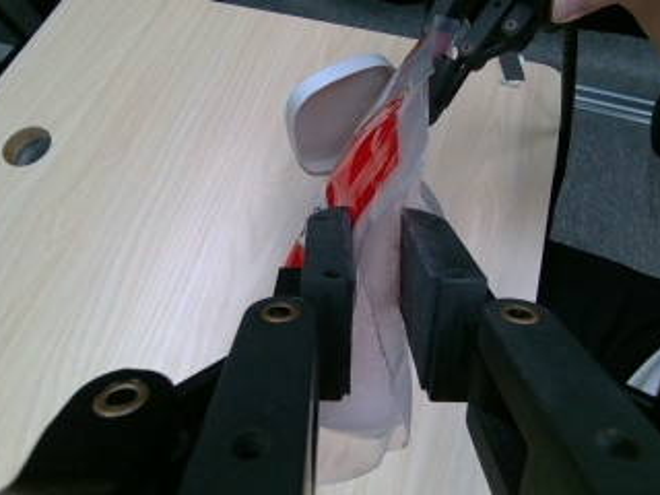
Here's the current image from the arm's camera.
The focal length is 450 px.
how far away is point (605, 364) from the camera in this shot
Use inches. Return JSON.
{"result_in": 16.1}
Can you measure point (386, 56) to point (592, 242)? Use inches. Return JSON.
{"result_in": 31.3}
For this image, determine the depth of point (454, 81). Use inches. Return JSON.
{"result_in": 10.5}
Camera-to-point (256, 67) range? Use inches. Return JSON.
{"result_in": 19.5}
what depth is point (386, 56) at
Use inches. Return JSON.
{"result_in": 19.3}
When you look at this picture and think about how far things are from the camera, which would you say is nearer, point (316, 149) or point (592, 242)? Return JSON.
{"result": "point (316, 149)"}
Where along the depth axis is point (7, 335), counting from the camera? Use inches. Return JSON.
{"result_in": 15.1}
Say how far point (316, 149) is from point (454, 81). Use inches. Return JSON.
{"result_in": 3.7}
